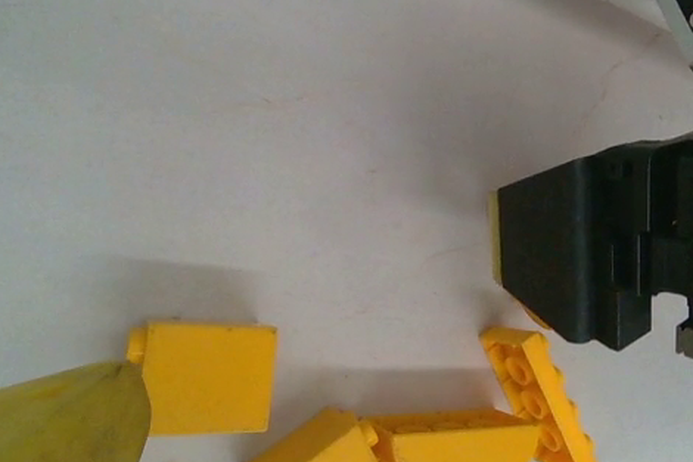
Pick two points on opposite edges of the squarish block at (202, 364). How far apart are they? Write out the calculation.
Real span ≈ 3.2 cm
Endpoints: (202, 323), (202, 433)
Span in pixels = 433 - 323 = 110 px
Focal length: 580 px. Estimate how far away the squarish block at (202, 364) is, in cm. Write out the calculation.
Depth = focal length * real span / span in pixels = 580 * 3.2 / 110 = 16.9 cm
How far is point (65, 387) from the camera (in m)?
0.081
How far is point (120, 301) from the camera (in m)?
0.193
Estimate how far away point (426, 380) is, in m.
0.240
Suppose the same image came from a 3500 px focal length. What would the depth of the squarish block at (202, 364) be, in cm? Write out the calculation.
Depth = focal length * real span / span in pixels = 3500 * 3.2 / 110 = 101.8 cm
